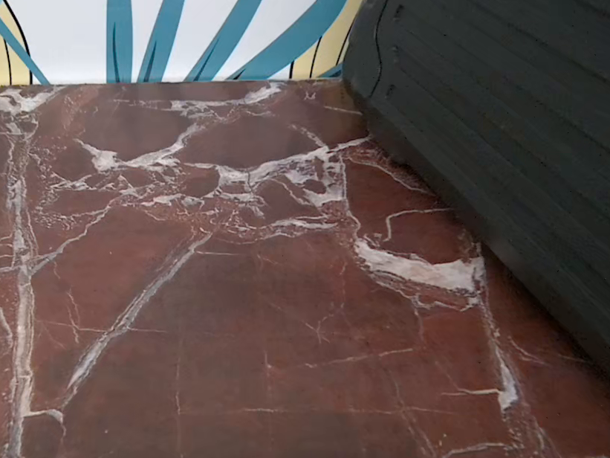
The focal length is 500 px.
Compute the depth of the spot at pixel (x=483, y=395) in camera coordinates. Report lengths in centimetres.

23.7

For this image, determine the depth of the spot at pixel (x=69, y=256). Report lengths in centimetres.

25.0

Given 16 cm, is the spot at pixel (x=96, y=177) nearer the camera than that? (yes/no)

no

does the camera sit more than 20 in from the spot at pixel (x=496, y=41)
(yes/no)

no

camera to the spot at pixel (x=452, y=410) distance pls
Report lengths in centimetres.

22.8

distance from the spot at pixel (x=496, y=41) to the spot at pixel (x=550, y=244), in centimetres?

9.0

